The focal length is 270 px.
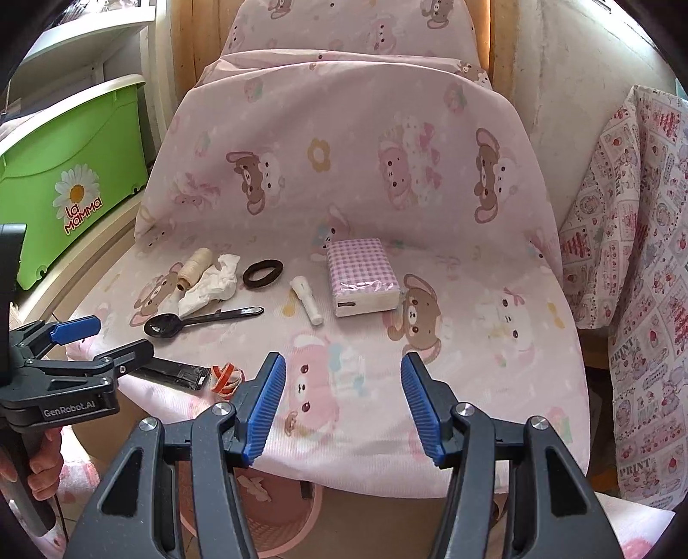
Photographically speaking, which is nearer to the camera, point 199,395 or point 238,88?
point 199,395

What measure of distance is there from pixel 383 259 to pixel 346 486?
0.180m

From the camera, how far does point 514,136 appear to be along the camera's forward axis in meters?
0.188

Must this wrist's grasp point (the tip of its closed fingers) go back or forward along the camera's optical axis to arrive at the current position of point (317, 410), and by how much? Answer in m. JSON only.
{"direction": "forward", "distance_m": 0.031}

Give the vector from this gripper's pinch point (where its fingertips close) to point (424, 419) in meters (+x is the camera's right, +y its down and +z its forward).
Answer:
(0.027, 0.008, -0.049)

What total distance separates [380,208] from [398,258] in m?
0.056

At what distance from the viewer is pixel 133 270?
10.63 inches

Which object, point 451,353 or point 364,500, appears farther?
point 364,500

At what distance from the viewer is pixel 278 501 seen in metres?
0.394

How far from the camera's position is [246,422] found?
0.071 meters

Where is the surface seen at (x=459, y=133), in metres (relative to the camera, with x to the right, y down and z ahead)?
(0.108, -0.146, 0.198)

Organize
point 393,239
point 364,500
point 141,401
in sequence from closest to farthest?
point 141,401, point 393,239, point 364,500

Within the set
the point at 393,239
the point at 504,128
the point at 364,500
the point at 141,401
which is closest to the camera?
the point at 141,401

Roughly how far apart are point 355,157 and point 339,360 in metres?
0.187

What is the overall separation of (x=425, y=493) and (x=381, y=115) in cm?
29.7

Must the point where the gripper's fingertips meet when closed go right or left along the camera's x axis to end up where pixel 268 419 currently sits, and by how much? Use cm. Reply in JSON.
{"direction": "left", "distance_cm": 2.9}

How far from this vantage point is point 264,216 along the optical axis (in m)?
0.307

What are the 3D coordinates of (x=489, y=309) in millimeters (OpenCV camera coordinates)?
(135, 18, 218)

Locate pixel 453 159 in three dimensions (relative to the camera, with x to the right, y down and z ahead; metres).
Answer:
(0.104, -0.125, 0.214)

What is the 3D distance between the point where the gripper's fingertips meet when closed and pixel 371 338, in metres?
0.075

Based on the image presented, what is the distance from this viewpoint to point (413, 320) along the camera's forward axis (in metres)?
0.213

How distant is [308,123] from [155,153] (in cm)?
54.4

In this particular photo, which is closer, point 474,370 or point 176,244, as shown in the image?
point 474,370

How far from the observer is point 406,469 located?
0.425ft

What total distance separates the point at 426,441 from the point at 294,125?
10.60 inches

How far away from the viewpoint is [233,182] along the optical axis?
0.288 metres

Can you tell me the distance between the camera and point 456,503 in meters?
0.041
